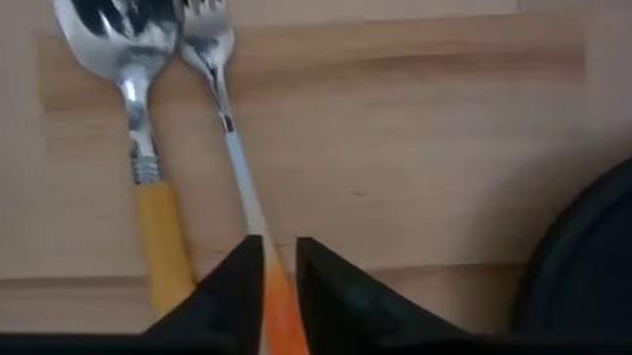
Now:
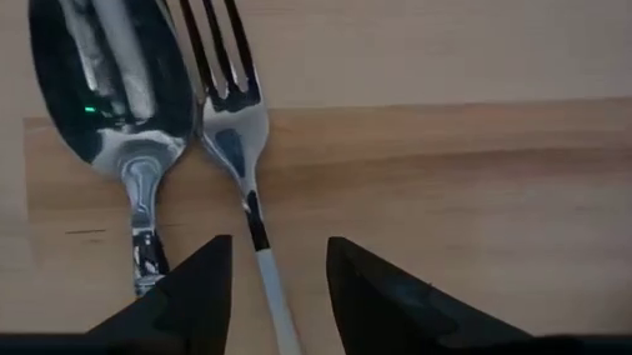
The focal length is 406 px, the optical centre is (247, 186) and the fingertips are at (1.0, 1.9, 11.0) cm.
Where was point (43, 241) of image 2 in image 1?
[55, 137]
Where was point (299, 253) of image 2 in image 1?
[262, 140]
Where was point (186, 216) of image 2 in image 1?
[171, 112]
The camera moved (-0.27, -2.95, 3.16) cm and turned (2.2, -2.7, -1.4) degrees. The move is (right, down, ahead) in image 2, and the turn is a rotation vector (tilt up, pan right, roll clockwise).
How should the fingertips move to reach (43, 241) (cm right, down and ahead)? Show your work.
In image 1: (55, 137)
Lens distortion: small
Corrected for the turn = (55, 137) rotated by (-2.2, 2.7, 1.4) degrees = (80, 149)
Disparity in y = 149 − 241 = -92 px
Pixels from centre = 149 − 186 = -37 px
Depth = (focal length × move down − pixels from centre × move ahead) / disparity = (406 × (-2.95) − (-37) × 3.16) / (-92) = (-1197.7 − (-116.92)) / (-92) = -1080.78 / (-92) = 11.7 cm
Right of the camera = (x − centre x) × depth / focal length = (43 − 247) × 11.7 / 406 = -5.9 cm
Down from the camera = (y − centre y) × depth / focal length = (241 − 186) × 11.7 / 406 = 1.6 cm
From the fingertips = (right, down, depth) − fingertips = (-5.9, 1.6, 11.7) − (1.0, 1.9, 11.0) = (-6.9, -0.3, 0.7) cm
Between the fingers? no
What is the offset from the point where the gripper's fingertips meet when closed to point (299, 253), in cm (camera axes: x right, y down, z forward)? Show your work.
In image 1: (262, 140)
Lens distortion: small
Corrected for the turn = (262, 140) rotated by (-2.2, 2.7, 1.4) degrees = (282, 156)
Disparity in y = 156 − 253 = -97 px
Pixels from centre = 156 − 186 = -30 px
Depth = (focal length × move down − pixels from centre × move ahead) / disparity = (406 × (-2.95) − (-30) × 3.16) / (-97) = (-1197.7 − (-94.8)) / (-97) = -1102.9 / (-97) = 11.4 cm
Right of the camera = (x − centre x) × depth / focal length = (299 − 247) × 11.4 / 406 = 1.5 cm
Down from the camera = (y − centre y) × depth / focal length = (253 − 186) × 11.4 / 406 = 1.9 cm
From the fingertips = (right, down, depth) − fingertips = (1.5, 1.9, 11.4) − (1.0, 1.9, 11.0) = (0.5, 0.0, 0.4) cm
Between the fingers? yes
